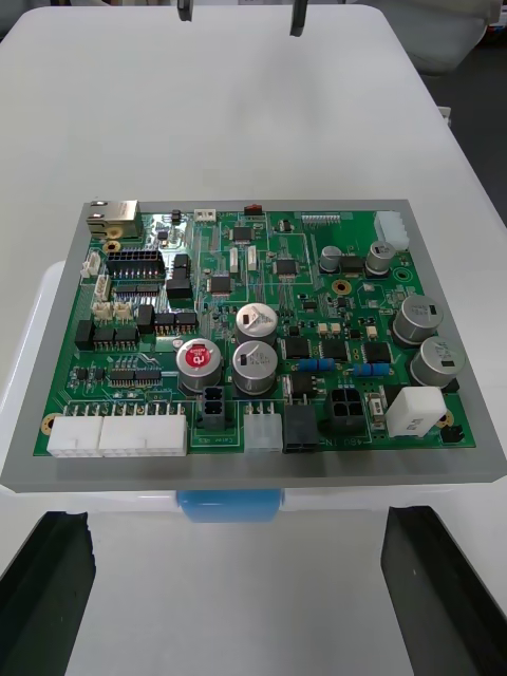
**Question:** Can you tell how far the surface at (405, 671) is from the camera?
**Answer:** 0.240 metres from the camera.

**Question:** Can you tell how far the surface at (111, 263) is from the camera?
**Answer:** 0.203 metres from the camera.

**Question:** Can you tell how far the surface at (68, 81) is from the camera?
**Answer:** 0.648 metres from the camera.

